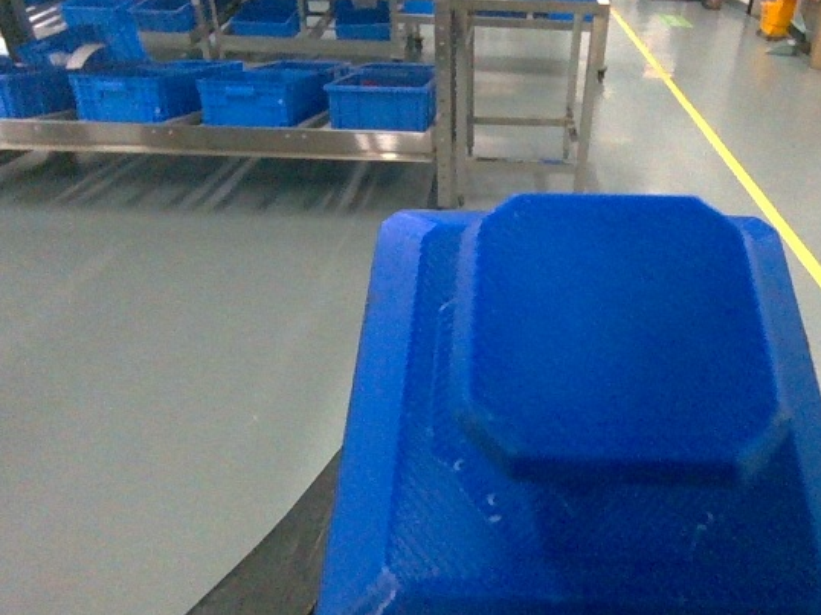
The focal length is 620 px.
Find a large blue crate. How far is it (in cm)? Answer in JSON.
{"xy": [32, 90], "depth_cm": 215.8}
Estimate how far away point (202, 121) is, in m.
2.31
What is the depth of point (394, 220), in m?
0.07
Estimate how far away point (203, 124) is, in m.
2.16
